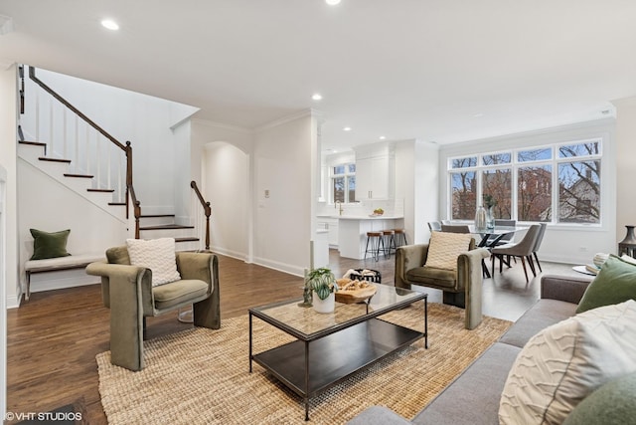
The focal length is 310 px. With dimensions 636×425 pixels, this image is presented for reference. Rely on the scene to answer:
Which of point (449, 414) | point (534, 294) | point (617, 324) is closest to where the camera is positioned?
point (617, 324)

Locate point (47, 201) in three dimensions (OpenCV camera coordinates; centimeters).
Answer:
(-373, -15, 432)

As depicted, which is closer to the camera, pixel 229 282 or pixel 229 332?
pixel 229 332

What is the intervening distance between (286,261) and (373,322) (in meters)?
2.90

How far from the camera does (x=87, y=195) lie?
4.62 meters

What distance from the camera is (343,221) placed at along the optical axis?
719cm

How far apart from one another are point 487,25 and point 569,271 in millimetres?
4705

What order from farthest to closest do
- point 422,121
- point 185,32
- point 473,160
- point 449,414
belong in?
1. point 473,160
2. point 422,121
3. point 185,32
4. point 449,414

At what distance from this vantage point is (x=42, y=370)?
2.20 m

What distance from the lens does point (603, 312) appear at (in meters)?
1.01

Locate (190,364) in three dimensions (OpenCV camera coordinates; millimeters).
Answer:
(-923, 1099, 2266)

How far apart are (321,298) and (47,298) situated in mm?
3820

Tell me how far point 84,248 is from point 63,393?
3.29 metres

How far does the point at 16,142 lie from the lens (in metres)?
3.57

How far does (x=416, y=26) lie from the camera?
267 centimetres

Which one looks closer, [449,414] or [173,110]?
[449,414]

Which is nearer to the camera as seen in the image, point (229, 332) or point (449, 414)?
point (449, 414)

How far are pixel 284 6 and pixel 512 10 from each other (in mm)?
1771

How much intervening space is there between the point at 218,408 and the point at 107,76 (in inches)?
152

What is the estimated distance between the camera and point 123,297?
7.36ft

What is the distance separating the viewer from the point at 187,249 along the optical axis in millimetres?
5391

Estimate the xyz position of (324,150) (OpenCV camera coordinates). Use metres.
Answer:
(0.18, -1.75, 8.90)

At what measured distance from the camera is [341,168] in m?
9.55
